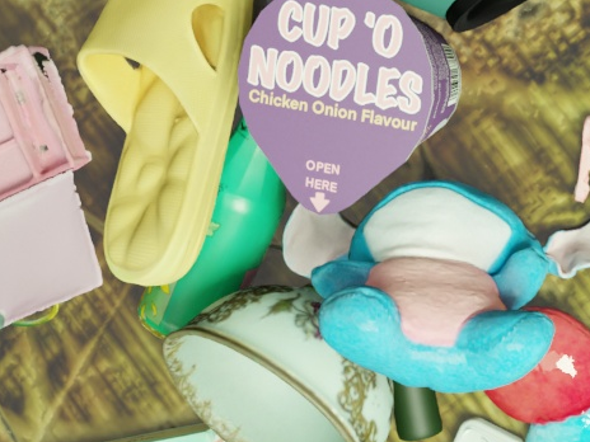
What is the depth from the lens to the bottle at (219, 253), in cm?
80.4
